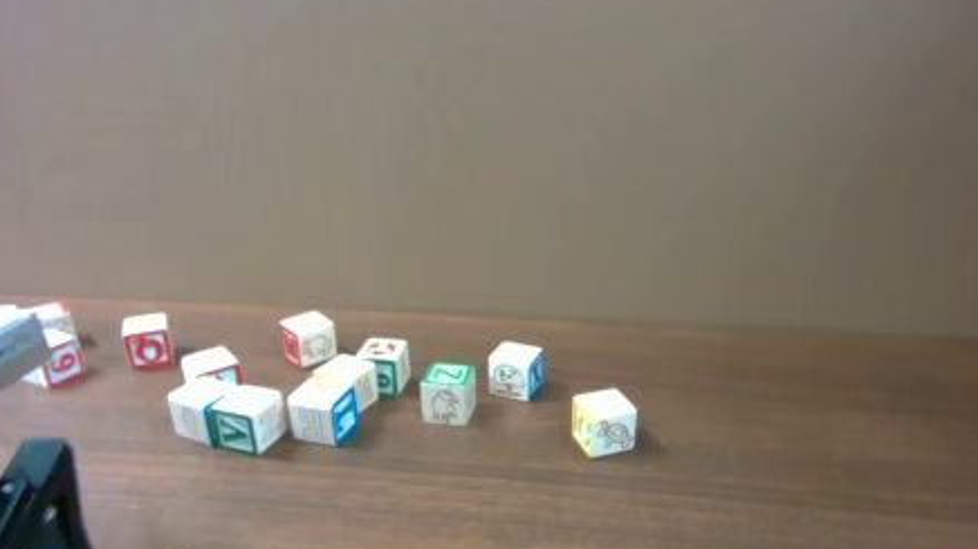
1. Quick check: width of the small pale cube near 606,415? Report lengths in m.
0.039 m
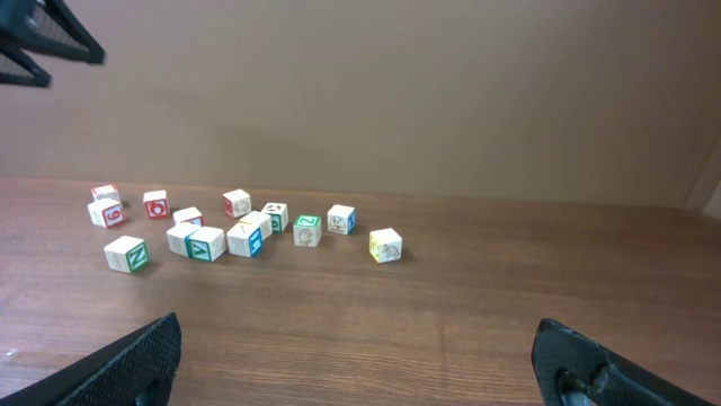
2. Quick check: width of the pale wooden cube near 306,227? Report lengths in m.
0.037 m
